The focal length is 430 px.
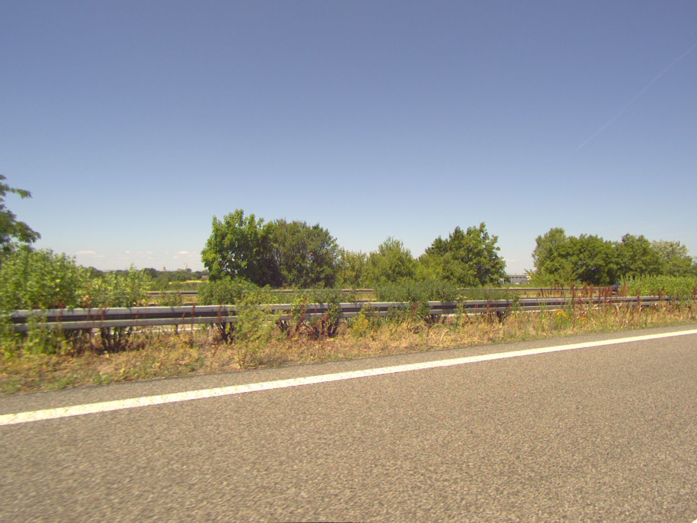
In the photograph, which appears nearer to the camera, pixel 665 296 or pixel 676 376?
pixel 676 376

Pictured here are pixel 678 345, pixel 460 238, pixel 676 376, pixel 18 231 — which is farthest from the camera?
pixel 460 238

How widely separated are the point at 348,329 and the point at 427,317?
7.98 feet

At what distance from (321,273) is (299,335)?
28025 millimetres

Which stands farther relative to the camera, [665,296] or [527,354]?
[665,296]

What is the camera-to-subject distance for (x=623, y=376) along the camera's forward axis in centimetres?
622

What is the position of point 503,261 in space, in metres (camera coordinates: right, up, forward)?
(17.22, -0.02, 48.93)

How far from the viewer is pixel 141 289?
6.88m

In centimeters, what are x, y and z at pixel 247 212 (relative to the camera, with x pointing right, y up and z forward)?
(-790, 366, 3314)

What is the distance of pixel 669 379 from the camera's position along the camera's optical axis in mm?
6195

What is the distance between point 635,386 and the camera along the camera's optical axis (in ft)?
18.8

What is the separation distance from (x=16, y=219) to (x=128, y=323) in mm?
23803

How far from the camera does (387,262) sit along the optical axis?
39522 mm

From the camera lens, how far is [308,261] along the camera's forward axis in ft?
116

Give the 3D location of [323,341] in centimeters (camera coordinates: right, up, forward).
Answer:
(-46, -139, 774)

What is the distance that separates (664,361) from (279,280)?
2861cm

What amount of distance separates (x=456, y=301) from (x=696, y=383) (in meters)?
4.78

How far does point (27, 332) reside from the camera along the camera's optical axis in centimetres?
548

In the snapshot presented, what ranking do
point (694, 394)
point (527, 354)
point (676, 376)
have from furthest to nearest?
point (527, 354)
point (676, 376)
point (694, 394)

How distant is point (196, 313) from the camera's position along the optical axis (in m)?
7.31

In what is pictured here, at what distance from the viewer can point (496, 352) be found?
7.66 meters

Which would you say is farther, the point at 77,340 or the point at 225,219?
the point at 225,219

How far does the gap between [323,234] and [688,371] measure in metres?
31.8
